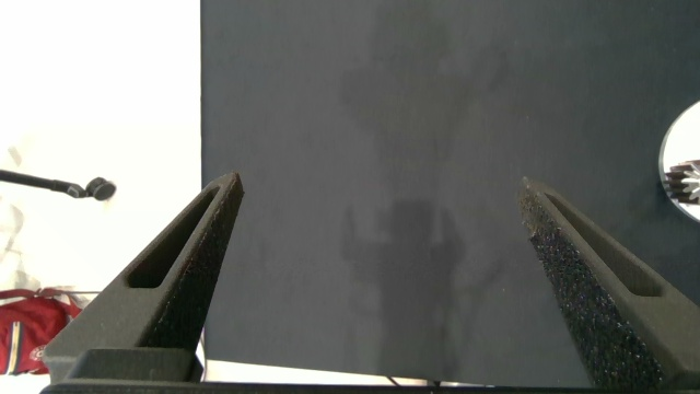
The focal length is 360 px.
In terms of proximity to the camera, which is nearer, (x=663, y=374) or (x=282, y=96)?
(x=663, y=374)

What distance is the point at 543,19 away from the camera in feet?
1.228

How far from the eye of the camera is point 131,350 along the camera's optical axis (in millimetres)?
66

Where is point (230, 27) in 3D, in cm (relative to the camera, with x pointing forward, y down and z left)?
(43.3, -20.7, 14.7)

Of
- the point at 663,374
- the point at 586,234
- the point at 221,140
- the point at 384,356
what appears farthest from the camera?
the point at 221,140

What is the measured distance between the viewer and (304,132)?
0.419 meters

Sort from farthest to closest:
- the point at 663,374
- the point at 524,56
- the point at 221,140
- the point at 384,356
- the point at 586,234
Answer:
the point at 221,140 → the point at 384,356 → the point at 524,56 → the point at 586,234 → the point at 663,374

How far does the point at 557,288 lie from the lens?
100 mm

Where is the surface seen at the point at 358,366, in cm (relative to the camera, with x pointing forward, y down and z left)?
(41.4, 19.8, -1.0)

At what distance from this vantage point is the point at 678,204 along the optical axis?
35.2 centimetres

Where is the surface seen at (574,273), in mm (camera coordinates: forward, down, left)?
(92, 20, -59)

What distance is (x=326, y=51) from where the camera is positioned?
41.3 centimetres

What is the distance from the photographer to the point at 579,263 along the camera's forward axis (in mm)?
90

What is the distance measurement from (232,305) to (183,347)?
38.9 cm

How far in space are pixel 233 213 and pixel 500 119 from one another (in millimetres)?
345

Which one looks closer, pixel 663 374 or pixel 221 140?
pixel 663 374

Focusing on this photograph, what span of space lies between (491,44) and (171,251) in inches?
15.65

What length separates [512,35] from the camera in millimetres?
379

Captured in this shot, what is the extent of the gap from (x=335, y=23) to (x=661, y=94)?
35.2 centimetres

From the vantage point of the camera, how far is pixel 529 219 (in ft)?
0.390

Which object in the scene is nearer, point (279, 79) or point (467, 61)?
point (467, 61)

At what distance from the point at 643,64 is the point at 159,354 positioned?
476 mm

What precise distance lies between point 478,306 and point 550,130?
0.206 metres
